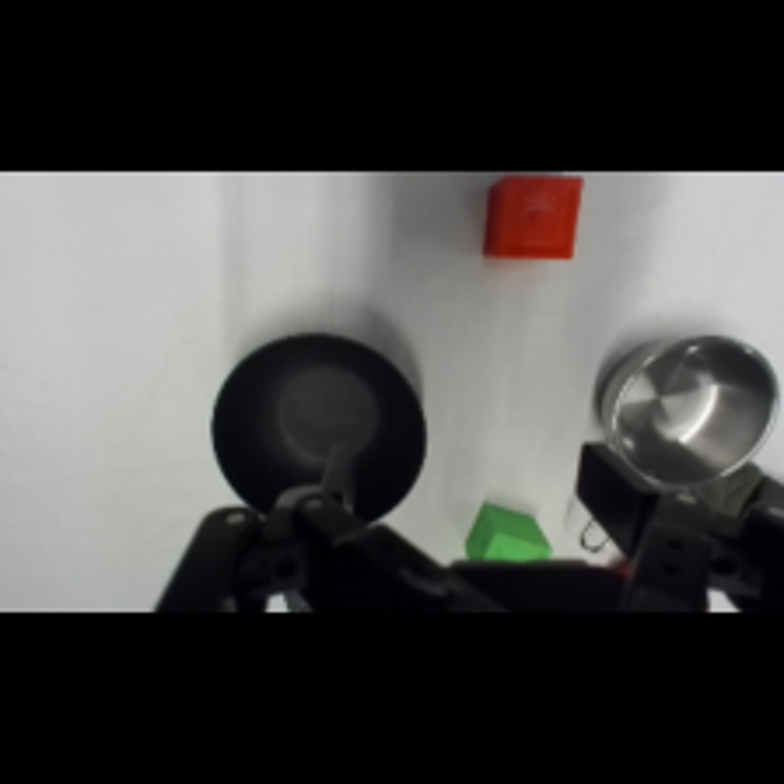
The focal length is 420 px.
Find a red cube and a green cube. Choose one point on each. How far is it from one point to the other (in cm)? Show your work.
Red cube: pixel (530, 215), depth ≈ 30.9 cm
Green cube: pixel (498, 533), depth ≈ 38.9 cm
Gap across the image ≈ 25.9 cm
Depth gap = 38.9 - 30.9 = 8.0 cm
Total distance = sqrt(gap across the image^2 + depth gap^2) = sqrt(25.9^2 + 8.0^2) = 27.1 cm
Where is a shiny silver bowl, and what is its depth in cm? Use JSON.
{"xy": [680, 414], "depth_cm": 39.9}
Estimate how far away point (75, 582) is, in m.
0.470
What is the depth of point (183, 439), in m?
0.418
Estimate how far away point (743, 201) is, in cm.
35.1
